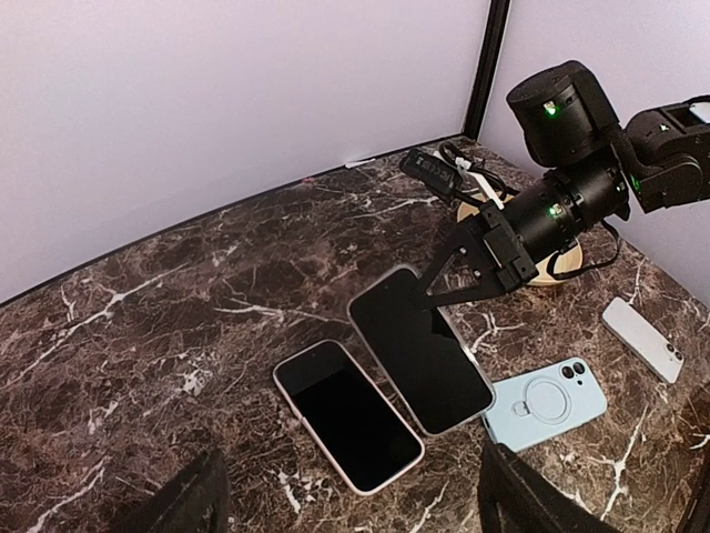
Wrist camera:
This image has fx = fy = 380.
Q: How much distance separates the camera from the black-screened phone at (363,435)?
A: Approx. 31.0 cm.
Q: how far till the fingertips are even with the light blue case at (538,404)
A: Approx. 18.8 cm.
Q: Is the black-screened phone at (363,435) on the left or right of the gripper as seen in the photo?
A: Right.
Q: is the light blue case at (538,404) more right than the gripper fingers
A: Yes.
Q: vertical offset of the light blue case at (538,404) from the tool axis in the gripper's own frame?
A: 17.4 cm down.
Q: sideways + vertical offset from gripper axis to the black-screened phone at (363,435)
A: 1.2 cm to the right, 17.1 cm down.
